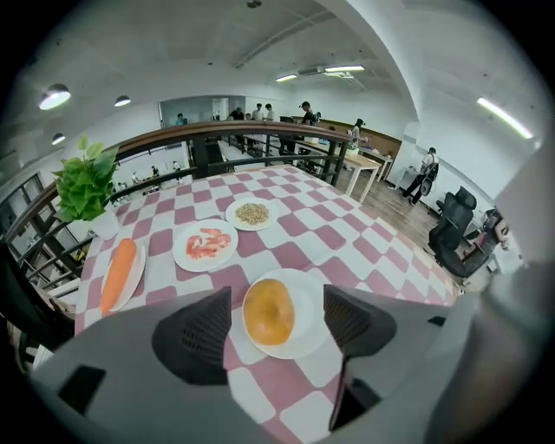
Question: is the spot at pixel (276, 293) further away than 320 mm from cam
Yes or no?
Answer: no

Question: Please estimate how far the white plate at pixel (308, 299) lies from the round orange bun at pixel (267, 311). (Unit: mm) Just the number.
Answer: 100

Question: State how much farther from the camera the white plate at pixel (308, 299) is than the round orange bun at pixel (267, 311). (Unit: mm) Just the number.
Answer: 66

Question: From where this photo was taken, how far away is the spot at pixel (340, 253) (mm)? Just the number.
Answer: 310

